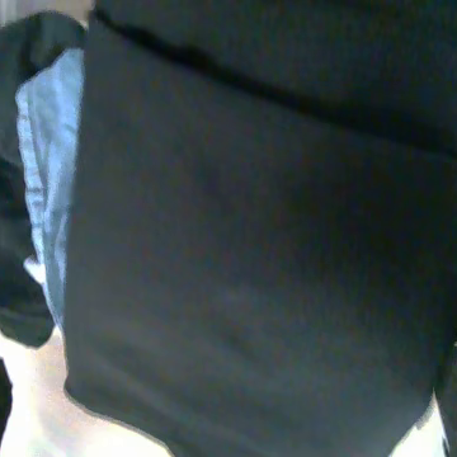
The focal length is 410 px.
Does the end effector need a leftward or rightward shift to align with the black garment @ x=316, y=132?
right
In the direction the gripper is pointing, how far off is the black garment @ x=316, y=132? Answer in millimetres. A rough figure will do.
42 millimeters
Identify whether the end effector should move up or down in the wrist image to point at the black garment @ x=316, y=132.
up
